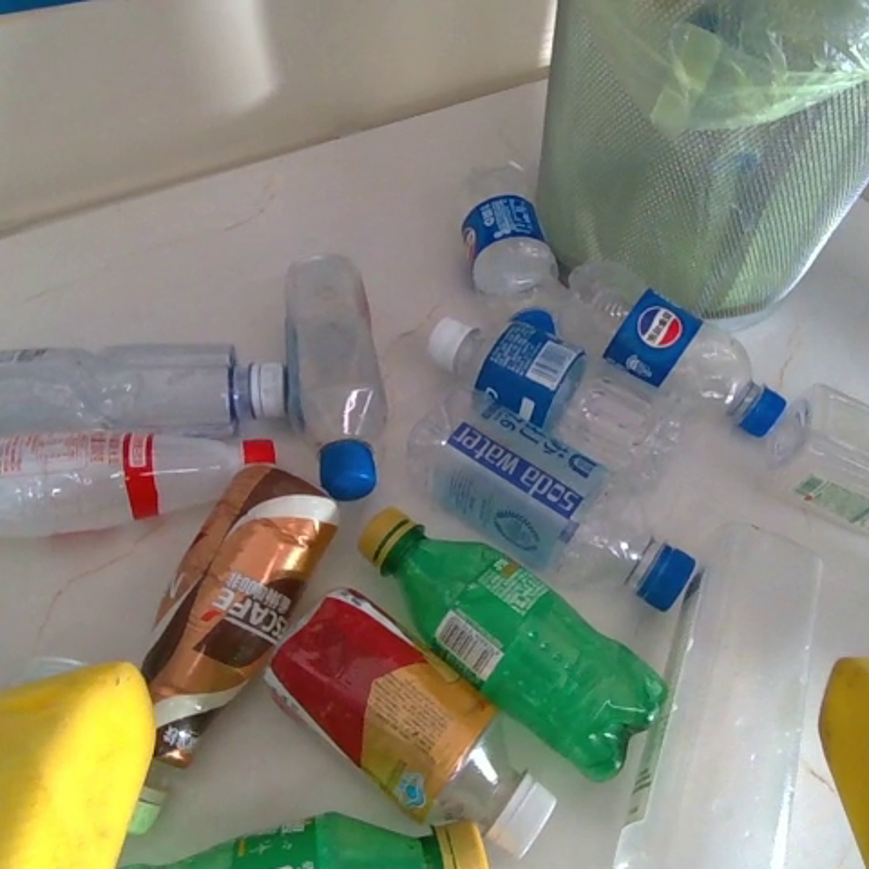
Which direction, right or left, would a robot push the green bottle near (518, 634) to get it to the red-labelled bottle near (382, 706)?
left
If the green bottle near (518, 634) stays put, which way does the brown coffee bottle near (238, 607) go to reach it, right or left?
right
